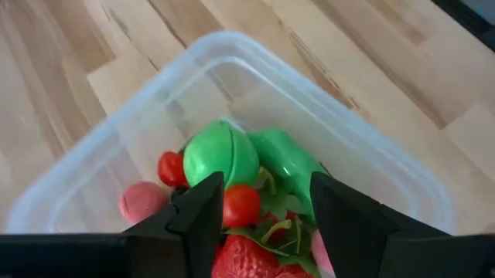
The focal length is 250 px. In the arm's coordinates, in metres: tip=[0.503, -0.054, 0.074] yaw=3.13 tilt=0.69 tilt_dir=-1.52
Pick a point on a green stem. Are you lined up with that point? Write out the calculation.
Green stem: at (284, 224)
Where the gripper would land if lowered vertically: (270, 198)
Gap right in the picture ≈ 0.007 m
Gap up in the picture ≈ -0.015 m
Picture right, in the arm's axes = (cos(yaw), sin(yaw)) = (cos(3.13), sin(3.13)) = (-1.000, 0.012)
Picture up, in the arm's axes = (-sin(yaw), cos(yaw)) = (-0.012, -1.000)
Move = gap right · picture right + gap up · picture up = 0.007 · (-1.000, 0.012) + (-0.015) · (-0.012, -1.000) = (-0.007, 0.015) m
Goal = tip + move = (0.503, -0.054) + (-0.007, 0.015) = (0.496, -0.039) m
Distance to move = √((-0.007)² + 0.015²) = 0.017 m
Lined up (within 0.02 m)? 0.017 < 0.02, so yes
